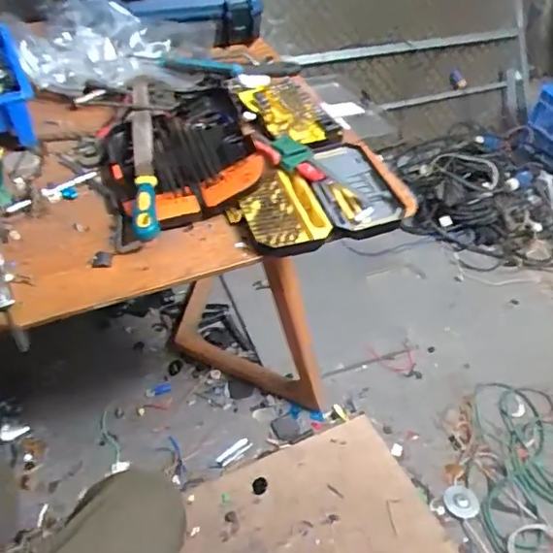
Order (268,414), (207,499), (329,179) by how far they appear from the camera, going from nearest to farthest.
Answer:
(329,179)
(207,499)
(268,414)

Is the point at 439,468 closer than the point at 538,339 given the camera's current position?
Yes

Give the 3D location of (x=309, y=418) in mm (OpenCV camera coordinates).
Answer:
(84, 359, 1367)

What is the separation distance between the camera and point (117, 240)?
2.336ft

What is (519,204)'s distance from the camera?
75.52 inches

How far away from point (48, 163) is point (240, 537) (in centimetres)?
83.1

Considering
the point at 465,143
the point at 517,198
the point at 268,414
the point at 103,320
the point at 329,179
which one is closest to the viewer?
the point at 329,179

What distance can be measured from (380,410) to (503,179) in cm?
99.6

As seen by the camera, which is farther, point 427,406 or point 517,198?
point 517,198

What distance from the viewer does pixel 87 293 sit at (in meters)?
0.648

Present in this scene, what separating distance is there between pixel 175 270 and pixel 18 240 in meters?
0.209

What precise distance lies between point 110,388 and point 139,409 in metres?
0.105

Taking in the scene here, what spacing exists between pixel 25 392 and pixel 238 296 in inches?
25.46

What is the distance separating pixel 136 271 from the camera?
682mm

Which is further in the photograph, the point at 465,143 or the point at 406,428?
the point at 465,143

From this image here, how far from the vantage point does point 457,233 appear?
6.297 ft

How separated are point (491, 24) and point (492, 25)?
0.044ft

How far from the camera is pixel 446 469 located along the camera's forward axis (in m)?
1.304

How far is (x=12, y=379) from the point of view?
4.496 feet

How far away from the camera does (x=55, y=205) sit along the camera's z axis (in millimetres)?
744

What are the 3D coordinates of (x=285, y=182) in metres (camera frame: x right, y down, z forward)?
(0.013, -0.135, 0.782)

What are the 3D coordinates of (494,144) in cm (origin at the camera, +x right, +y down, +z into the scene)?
(90.0, -54.7, 223.8)

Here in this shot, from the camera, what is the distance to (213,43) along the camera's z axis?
1.067 metres
